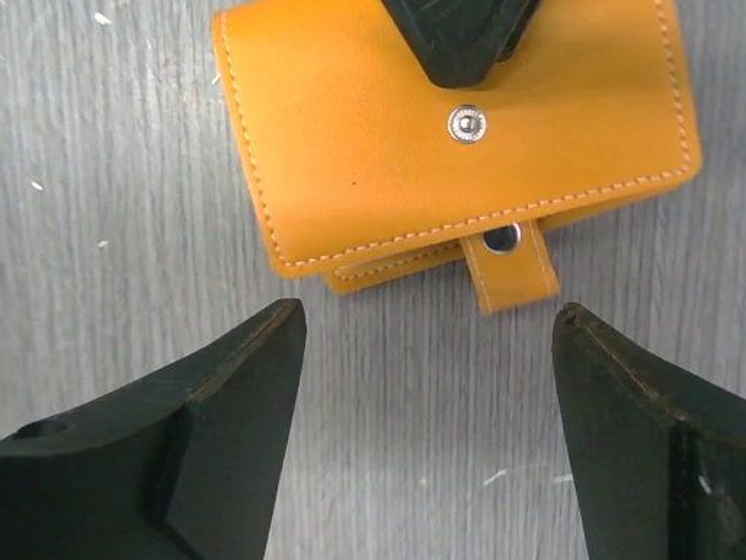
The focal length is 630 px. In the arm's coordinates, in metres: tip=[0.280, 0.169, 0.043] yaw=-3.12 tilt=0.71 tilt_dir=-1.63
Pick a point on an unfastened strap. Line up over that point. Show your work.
Unfastened strap: at (508, 265)
Going straight down, the gripper lands at: (417, 285)
Error right in the image ≈ 0.022 m
Error up in the image ≈ 0.011 m
Image right, in the arm's axes = (cos(yaw), sin(yaw)) = (cos(-3.12), sin(-3.12)) = (-1.000, -0.022)
Image up, in the arm's axes = (-sin(yaw), cos(yaw)) = (0.022, -1.000)
Move = error right × image right + error up × image up = 0.022 × (-1.000, -0.022) + 0.011 × (0.022, -1.000) = (-0.022, -0.011) m
Goal = tip + move = (0.280, 0.169) + (-0.022, -0.011) = (0.258, 0.158) m
Distance to move = √((-0.022)² + (-0.011)²) = 0.025 m
Lined up before moving (within 0.02 m)? 0.025 ≥ 0.02, so no
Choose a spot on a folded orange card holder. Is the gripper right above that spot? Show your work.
Folded orange card holder: at (335, 159)
Going straight down, the gripper lands at: (417, 285)
Error right in the image ≈ -0.019 m
Error up in the image ≈ 0.037 m
Image right, in the arm's axes = (cos(yaw), sin(yaw)) = (cos(-3.12), sin(-3.12)) = (-1.000, -0.022)
Image up, in the arm's axes = (-sin(yaw), cos(yaw)) = (0.022, -1.000)
Move = error right × image right + error up × image up = -0.019 × (-1.000, -0.022) + 0.037 × (0.022, -1.000) = (0.020, -0.037) m
Goal = tip + move = (0.280, 0.169) + (0.020, -0.037) = (0.300, 0.132) m
Distance to move = √(0.020² + (-0.037)²) = 0.042 m
Lined up (within 0.02 m)? 0.042 ≥ 0.02, so no
